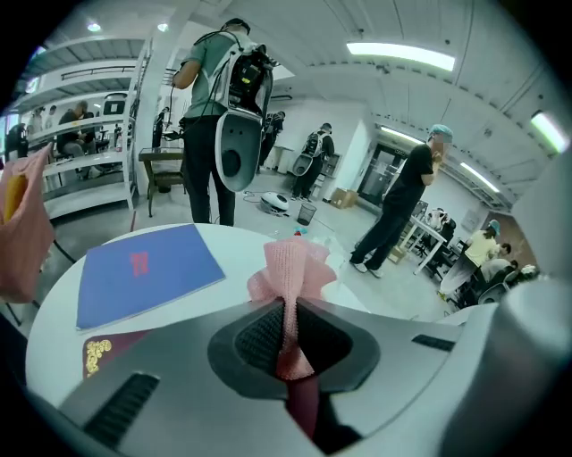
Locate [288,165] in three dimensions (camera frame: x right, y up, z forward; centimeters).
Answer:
(0.0, 189.4, 367.5)

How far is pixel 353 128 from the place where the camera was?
8.651 feet

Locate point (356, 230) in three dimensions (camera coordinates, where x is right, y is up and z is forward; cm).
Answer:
(132.9, 0.4, 248.5)

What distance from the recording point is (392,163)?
3.86 metres

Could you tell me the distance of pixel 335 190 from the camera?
3.41 metres

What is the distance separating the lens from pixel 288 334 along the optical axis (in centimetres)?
9.2

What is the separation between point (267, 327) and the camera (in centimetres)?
8.3

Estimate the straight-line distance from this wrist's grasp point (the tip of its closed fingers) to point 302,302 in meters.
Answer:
0.02

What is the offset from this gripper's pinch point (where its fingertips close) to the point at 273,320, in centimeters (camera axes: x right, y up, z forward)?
(-1.9, -1.1, -2.4)

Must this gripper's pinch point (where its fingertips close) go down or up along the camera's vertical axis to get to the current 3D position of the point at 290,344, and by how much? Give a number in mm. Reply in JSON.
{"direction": "down", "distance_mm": 39}

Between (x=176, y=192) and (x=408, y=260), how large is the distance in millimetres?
4259

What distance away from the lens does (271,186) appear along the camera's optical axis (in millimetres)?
3098

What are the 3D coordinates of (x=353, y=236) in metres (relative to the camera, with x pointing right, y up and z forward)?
(1.121, -0.104, 2.192)

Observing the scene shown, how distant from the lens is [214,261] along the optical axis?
184mm

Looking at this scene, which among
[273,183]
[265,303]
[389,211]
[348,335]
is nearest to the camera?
[348,335]

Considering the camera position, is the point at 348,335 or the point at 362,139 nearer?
the point at 348,335

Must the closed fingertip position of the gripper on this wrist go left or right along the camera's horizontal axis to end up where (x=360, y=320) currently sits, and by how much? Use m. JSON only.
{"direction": "right", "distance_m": 0.038}

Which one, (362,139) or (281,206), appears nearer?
(281,206)

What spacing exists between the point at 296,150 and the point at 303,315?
164.39 inches

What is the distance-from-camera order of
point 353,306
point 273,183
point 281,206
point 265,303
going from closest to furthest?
point 265,303
point 353,306
point 281,206
point 273,183

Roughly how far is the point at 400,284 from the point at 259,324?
2184mm

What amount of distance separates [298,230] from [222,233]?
155.0 cm

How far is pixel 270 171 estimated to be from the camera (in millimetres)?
3370

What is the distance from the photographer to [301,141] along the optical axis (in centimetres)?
338.1

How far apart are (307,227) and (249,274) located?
71.30 inches

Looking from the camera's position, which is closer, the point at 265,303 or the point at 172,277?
the point at 265,303

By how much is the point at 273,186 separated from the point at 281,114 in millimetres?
1770
